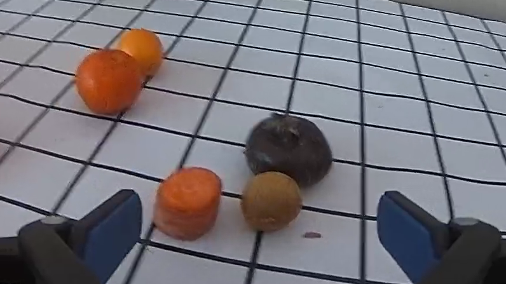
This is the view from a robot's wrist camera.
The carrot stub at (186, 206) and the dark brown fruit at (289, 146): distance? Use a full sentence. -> distance from the carrot stub at (186, 206) to the dark brown fruit at (289, 146) is roughly 6.1 cm
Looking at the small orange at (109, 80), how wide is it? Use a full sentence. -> The breadth of the small orange at (109, 80) is about 3.9 cm.
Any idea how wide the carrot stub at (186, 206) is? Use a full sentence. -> Measured across, the carrot stub at (186, 206) comes to 2.6 cm.
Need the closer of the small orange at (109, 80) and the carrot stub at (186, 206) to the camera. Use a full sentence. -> Between the small orange at (109, 80) and the carrot stub at (186, 206), the one closer to the camera is the carrot stub.
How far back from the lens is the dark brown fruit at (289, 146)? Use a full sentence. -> Along the camera's viewing axis, the dark brown fruit at (289, 146) is 22.6 cm out.
